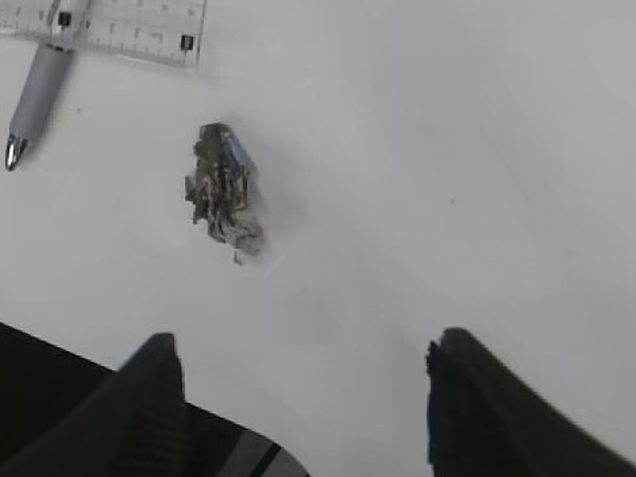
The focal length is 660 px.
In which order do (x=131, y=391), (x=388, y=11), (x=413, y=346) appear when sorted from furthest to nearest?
(x=413, y=346), (x=388, y=11), (x=131, y=391)

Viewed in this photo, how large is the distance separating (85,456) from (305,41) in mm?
197

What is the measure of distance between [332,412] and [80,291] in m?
0.119

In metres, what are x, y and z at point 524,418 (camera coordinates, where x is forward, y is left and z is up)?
(0.088, -0.027, -0.023)

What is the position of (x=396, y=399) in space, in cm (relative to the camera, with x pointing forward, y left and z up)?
(27.4, -3.2, -6.5)

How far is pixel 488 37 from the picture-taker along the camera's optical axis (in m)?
0.238

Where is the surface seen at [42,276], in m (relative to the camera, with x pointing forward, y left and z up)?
(0.285, 0.118, -0.016)

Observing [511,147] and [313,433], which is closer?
[511,147]

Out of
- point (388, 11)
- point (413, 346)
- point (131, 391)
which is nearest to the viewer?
point (131, 391)

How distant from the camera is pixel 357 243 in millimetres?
262

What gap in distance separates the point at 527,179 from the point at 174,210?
138 mm

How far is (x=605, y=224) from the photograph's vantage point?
245mm

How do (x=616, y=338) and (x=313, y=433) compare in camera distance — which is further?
(x=313, y=433)

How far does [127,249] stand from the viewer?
0.909 feet

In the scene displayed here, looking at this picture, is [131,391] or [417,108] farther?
[417,108]

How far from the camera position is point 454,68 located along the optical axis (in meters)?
0.242

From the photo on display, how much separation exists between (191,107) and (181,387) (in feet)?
0.543

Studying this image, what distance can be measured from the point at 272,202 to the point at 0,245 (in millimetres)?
121

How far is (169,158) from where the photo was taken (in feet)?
0.871

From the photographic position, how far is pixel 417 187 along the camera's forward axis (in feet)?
0.830

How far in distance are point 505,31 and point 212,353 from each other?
0.172m

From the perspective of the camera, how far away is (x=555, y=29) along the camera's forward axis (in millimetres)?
234

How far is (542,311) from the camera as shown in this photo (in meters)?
0.256
